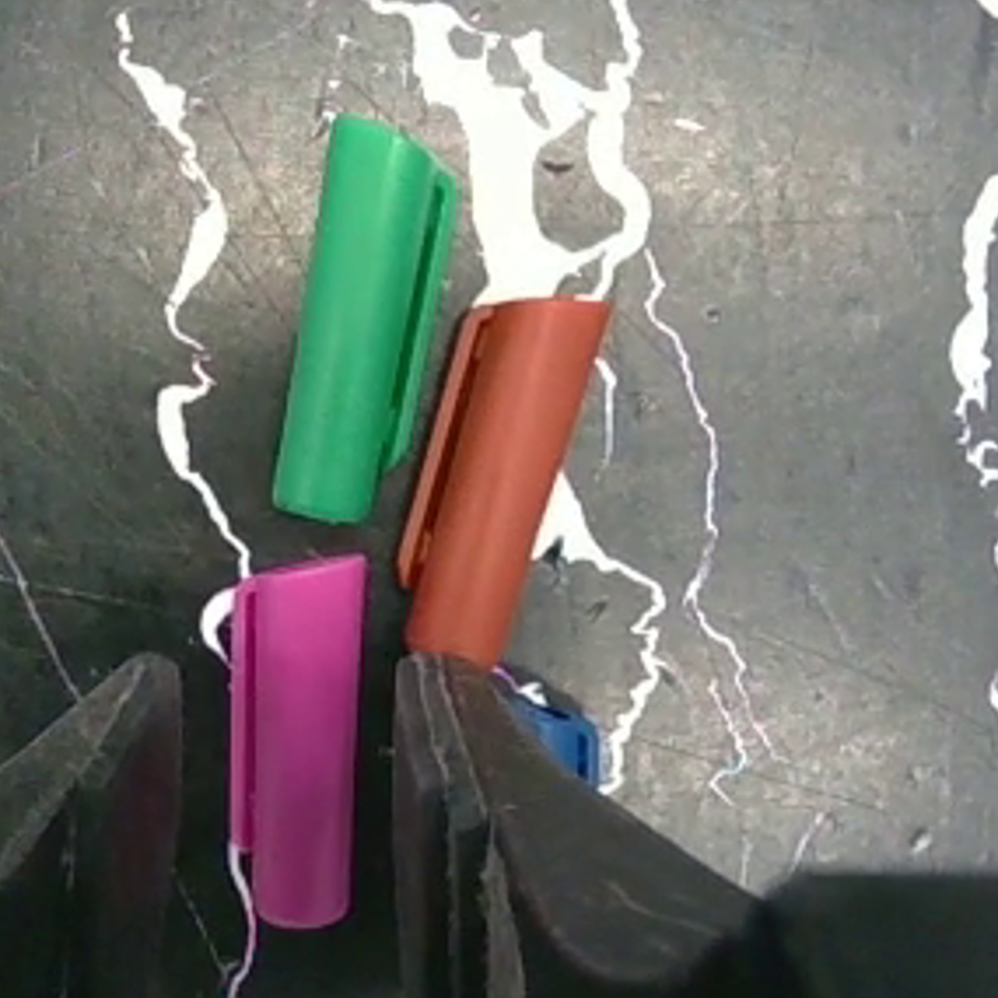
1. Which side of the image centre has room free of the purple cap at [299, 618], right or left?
right
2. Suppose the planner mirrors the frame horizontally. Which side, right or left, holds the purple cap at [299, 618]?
right
